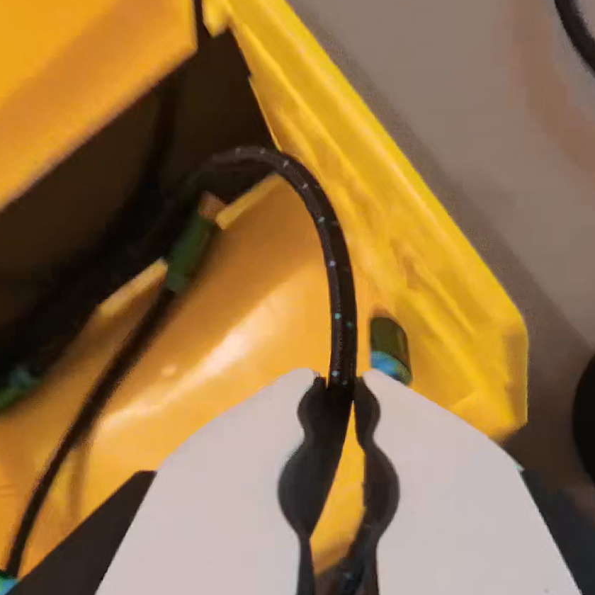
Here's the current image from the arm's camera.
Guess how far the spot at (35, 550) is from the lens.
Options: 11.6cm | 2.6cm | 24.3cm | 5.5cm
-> 24.3cm
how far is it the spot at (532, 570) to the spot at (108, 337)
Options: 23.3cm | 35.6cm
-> 23.3cm
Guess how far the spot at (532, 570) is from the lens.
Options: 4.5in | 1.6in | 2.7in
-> 2.7in
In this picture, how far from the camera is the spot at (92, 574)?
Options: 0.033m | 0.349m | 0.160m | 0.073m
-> 0.073m
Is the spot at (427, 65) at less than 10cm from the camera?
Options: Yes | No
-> No
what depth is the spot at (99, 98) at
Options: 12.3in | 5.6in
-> 12.3in
